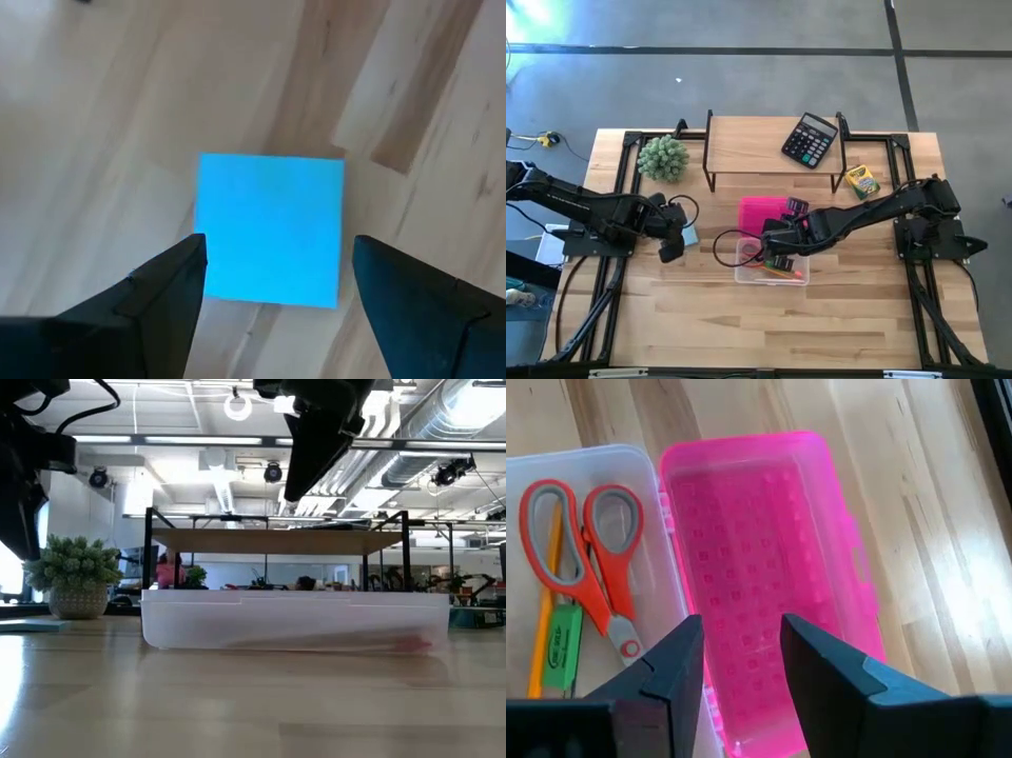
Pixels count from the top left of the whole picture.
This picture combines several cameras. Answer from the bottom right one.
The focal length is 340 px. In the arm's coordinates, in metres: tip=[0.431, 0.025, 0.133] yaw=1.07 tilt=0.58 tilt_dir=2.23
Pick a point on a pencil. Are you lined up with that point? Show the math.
Pencil: pixel (548, 605)
Spot straight below the gripper: (678, 628)
Offset right in the image ≈ -0.085 m
Offset up in the image ≈ 0.013 m
Image right, in the arm's axes = (cos(yaw), sin(yaw)) = (cos(1.07), sin(1.07)) = (0.480, 0.877)
Image up, in the arm's axes = (-sin(yaw), cos(yaw)) = (-0.877, 0.480)
Move = offset right × image right + offset up × image up = -0.085 × (0.480, 0.877) + 0.013 × (-0.877, 0.480) = (-0.052, -0.068) m
New position = tip + move = (0.431, 0.025) + (-0.052, -0.068) = (0.379, -0.043) m
Distance to move = √((-0.052)² + (-0.068)²) = 0.086 m
Lined up (within 0.02 m)? 0.086 ≥ 0.02, so no
